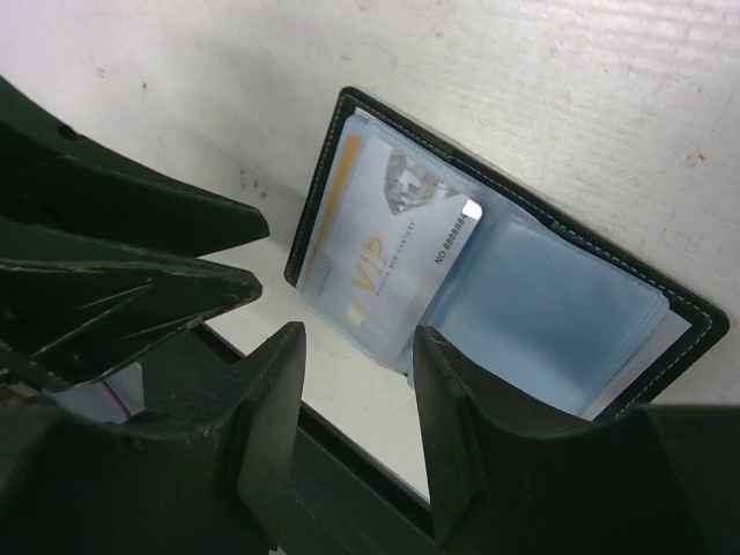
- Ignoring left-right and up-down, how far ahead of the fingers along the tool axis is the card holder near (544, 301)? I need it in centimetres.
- Roughly 1.1 centimetres
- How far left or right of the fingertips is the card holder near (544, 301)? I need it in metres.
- 0.063 metres to the right
